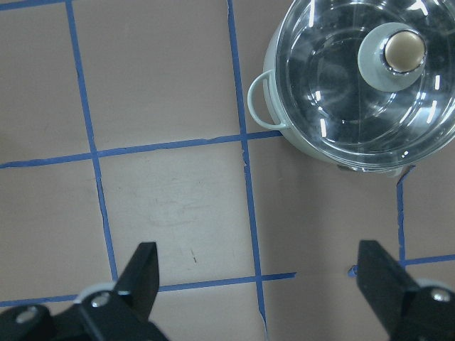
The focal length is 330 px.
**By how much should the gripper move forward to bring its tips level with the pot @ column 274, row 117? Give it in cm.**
30.0cm

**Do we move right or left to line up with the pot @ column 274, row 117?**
right

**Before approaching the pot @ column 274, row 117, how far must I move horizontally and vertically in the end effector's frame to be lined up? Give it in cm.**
3.6cm right, 4.7cm up

